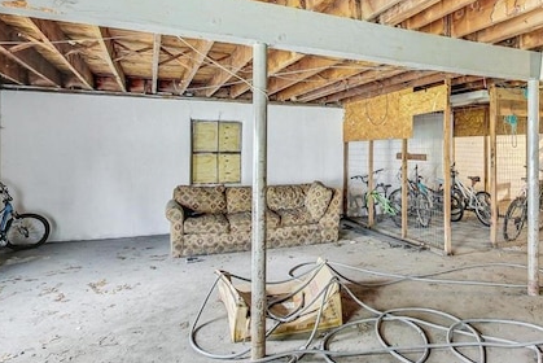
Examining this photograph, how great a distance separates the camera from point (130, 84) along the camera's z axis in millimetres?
5949

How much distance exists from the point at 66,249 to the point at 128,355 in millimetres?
3366

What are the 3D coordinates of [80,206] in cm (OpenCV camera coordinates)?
(-278, 38, 600)

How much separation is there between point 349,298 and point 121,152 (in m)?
4.38

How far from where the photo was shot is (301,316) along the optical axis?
9.08 feet

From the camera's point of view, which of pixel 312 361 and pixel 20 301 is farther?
pixel 20 301

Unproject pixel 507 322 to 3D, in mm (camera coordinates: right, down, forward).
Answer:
(1789, 1067, 2648)

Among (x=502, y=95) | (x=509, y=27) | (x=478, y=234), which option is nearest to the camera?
(x=509, y=27)

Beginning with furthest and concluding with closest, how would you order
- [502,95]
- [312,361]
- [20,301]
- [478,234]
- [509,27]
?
[478,234] → [502,95] → [20,301] → [509,27] → [312,361]

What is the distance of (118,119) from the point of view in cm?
614

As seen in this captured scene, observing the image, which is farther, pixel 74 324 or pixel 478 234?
pixel 478 234

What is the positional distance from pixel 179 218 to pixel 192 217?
33cm

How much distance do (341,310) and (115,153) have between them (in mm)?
4612

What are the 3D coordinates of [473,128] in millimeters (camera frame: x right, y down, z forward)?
(3871, -1002, 6787)

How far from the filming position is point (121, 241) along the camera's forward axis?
5838 mm

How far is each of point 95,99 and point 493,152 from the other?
5831 millimetres

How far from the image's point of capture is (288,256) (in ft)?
15.8

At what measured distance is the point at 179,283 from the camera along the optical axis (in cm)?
392

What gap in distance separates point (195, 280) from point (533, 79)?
380 centimetres

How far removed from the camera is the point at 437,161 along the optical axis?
7642mm

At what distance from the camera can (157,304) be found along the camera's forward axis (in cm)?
341

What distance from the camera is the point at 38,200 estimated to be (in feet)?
19.2

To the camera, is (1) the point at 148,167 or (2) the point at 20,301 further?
(1) the point at 148,167
